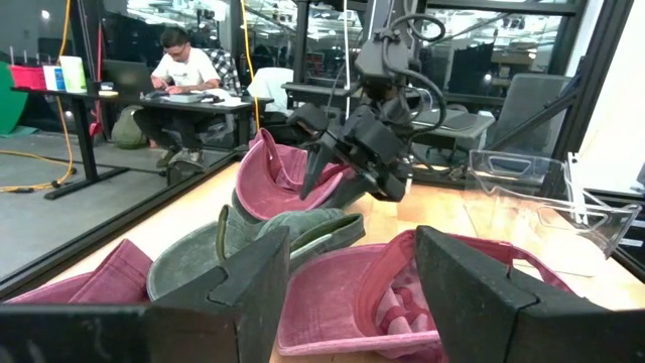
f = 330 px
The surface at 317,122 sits 0.421 meters from the camera.
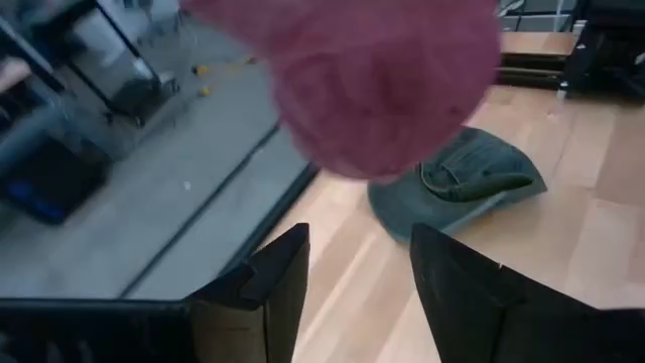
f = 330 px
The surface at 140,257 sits 2.022 meters from the camera.
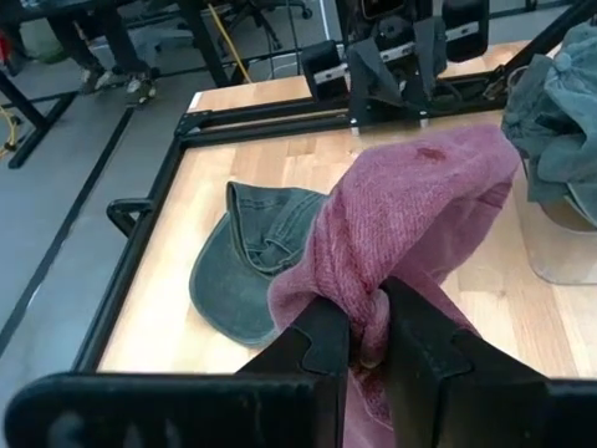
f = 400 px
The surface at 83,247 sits 2.191 meters from the camera.
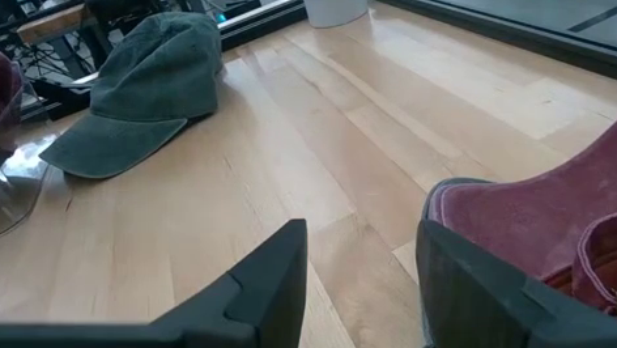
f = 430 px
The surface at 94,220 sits 0.407 meters from the camera.
